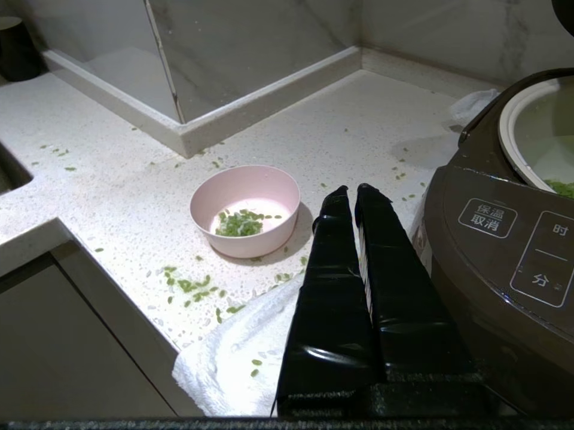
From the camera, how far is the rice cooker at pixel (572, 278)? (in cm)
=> 15.0 centimeters, roughly.
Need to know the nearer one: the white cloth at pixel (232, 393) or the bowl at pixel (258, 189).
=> The white cloth is nearer the lens.
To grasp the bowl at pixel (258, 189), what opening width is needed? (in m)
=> I'd estimate 0.115 meters.
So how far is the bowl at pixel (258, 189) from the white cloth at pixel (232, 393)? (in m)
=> Around 0.236 meters, point to point.
